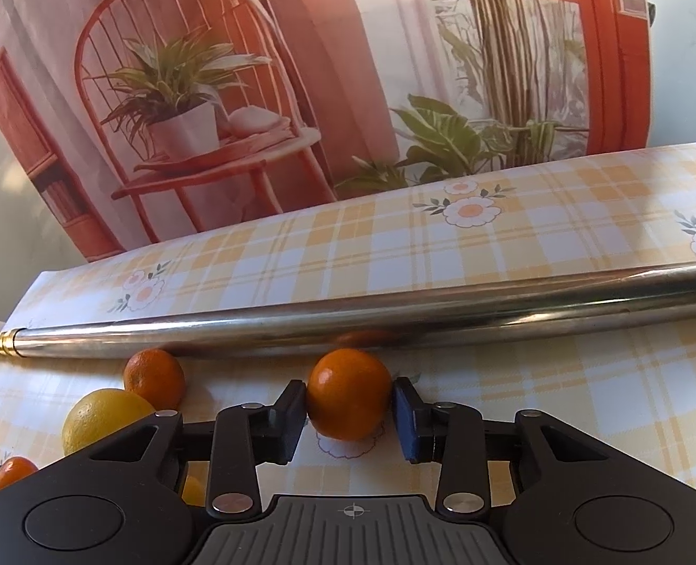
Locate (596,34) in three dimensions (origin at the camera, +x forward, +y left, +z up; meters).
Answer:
(0.349, -0.313, 0.318)

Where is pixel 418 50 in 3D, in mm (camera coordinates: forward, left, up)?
(441, -91, 301)

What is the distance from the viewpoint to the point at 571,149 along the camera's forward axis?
0.465 meters

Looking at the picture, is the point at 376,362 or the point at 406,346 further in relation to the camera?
the point at 406,346

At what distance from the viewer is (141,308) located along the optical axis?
0.291 m

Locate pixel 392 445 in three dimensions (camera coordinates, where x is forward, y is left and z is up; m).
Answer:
(0.155, -0.019, -0.068)

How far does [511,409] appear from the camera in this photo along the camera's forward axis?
14.8 cm

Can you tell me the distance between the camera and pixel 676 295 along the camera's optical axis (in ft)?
0.433

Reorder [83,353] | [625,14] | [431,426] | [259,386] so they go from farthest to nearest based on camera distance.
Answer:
[625,14], [83,353], [259,386], [431,426]

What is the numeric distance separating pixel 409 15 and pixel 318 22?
12.0cm

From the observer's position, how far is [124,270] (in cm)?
35.6

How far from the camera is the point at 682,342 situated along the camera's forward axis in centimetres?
13.3

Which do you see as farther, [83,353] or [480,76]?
[480,76]

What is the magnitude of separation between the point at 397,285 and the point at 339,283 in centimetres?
3.7

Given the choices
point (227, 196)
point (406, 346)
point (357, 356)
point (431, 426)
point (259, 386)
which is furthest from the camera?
point (227, 196)

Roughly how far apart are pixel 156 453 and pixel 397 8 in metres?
0.517

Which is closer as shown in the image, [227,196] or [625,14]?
[625,14]

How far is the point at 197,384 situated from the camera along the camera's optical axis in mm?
211

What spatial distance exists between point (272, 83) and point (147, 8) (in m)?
0.244

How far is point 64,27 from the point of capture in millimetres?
433

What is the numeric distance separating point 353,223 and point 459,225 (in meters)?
0.079

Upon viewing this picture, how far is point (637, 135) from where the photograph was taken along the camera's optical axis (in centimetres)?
41.6

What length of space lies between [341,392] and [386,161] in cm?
50.4
